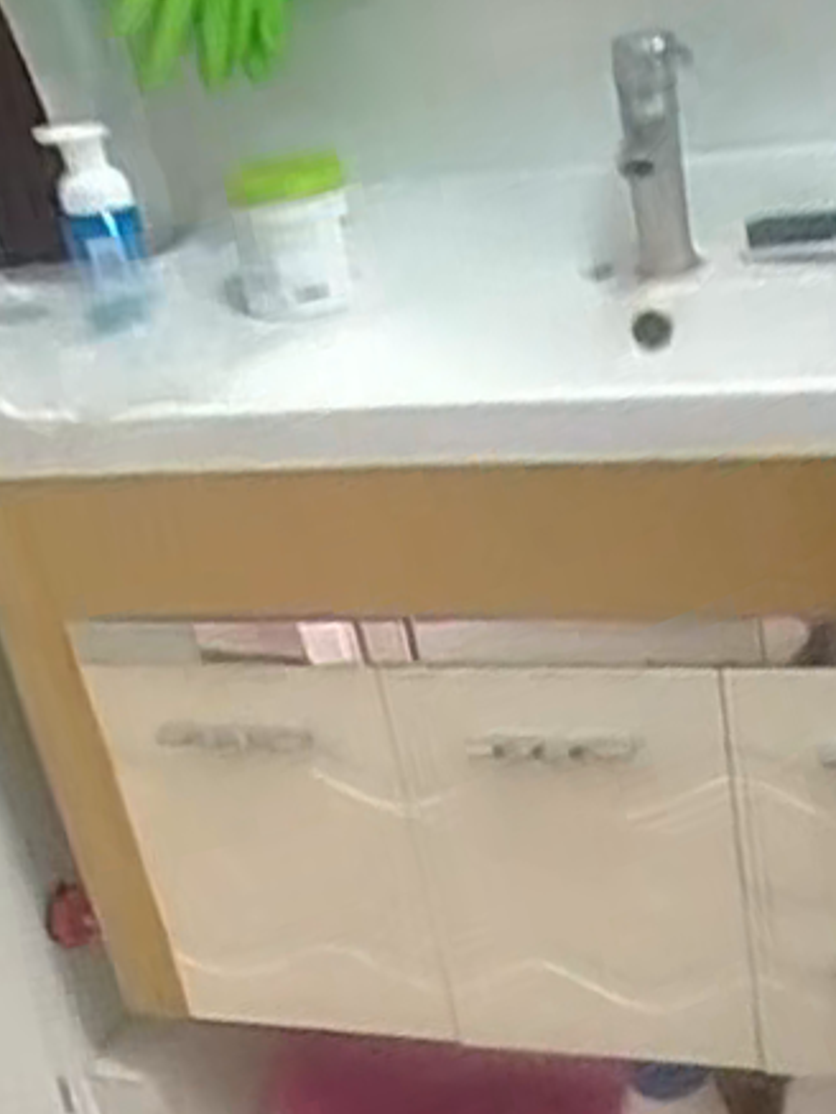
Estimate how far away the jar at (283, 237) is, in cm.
121.9
